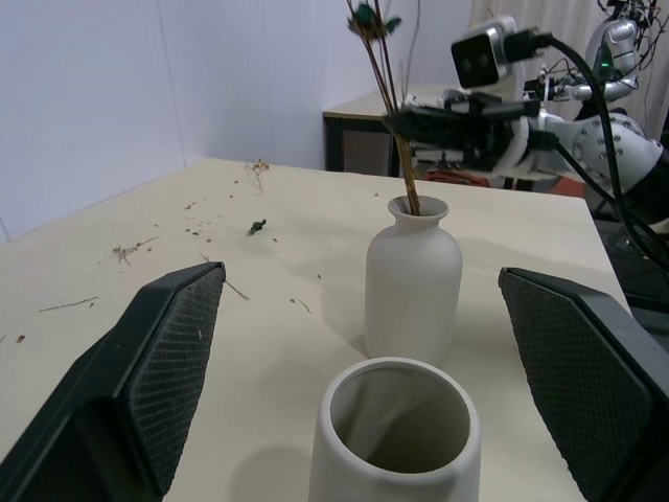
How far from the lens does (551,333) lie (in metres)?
0.081

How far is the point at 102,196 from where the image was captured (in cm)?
71.8

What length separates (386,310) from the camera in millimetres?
326

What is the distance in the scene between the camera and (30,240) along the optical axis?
1.814 feet

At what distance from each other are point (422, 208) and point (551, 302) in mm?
259

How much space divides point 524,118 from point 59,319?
46.2cm

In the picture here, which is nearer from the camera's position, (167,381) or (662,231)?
(167,381)

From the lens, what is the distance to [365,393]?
198 millimetres

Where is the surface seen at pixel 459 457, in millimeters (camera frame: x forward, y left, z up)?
(156, -48, -78)

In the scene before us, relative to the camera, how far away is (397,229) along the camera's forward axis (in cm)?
30.9

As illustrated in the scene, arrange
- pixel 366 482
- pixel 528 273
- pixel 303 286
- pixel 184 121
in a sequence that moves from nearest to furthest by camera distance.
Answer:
1. pixel 528 273
2. pixel 366 482
3. pixel 303 286
4. pixel 184 121

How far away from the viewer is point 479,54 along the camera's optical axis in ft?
1.014

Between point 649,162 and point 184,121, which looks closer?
point 649,162

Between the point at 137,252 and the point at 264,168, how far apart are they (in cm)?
40.4

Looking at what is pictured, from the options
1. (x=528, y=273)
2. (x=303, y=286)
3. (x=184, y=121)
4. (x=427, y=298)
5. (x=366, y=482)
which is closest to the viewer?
(x=528, y=273)

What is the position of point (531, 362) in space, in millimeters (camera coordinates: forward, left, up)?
(89, -43, -24)

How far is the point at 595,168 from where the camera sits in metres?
0.349

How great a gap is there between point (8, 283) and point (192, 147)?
0.522m

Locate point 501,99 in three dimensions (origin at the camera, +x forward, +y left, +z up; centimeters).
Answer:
(32.0, -13.0, 11.9)

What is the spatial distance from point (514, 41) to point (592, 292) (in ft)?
0.951

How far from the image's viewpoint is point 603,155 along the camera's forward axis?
342 millimetres

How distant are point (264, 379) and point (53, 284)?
297 millimetres
